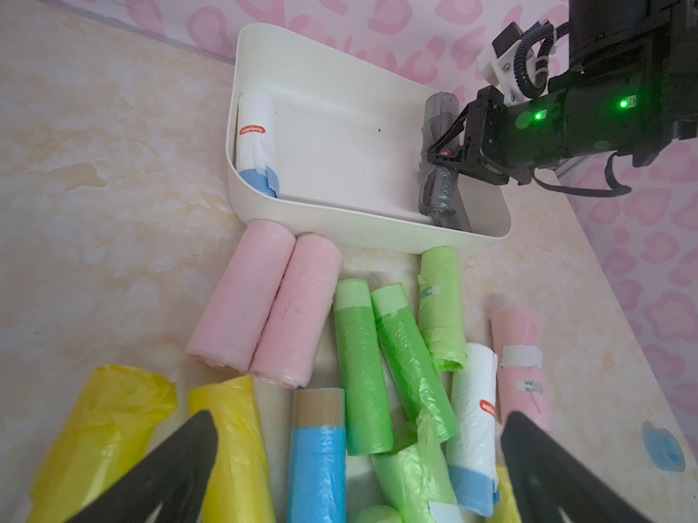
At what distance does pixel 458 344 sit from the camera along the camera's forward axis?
11.93 inches

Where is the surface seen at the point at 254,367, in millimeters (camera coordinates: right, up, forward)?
(-75, -79, 236)

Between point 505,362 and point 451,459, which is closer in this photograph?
point 451,459

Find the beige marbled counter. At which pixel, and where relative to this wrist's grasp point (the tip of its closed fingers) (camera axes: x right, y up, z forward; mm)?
(63, 158), offset (-270, 141, 187)

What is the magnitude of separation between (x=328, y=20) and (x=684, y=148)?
68.0 centimetres

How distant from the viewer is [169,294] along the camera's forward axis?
0.266 metres

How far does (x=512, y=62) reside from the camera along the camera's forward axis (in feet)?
0.841

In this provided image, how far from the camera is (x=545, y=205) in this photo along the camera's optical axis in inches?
23.60

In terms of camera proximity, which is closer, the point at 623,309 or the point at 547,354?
the point at 547,354

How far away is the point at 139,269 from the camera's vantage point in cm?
26.7

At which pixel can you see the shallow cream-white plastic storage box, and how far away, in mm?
(357, 224), 306 mm

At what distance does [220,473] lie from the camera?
0.196 metres

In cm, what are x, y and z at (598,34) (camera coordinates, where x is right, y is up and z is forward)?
(17.1, 14.6, 19.4)

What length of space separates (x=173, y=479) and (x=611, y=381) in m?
0.602

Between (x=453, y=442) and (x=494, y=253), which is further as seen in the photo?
(x=494, y=253)

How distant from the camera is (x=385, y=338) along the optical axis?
29.9 cm

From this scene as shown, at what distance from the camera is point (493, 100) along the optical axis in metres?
0.270

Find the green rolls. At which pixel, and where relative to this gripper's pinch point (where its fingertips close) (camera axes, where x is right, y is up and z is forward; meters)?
(412, 362), offset (0.058, -0.042, 0.188)

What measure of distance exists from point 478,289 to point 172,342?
0.375 m

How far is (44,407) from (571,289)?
2.231ft
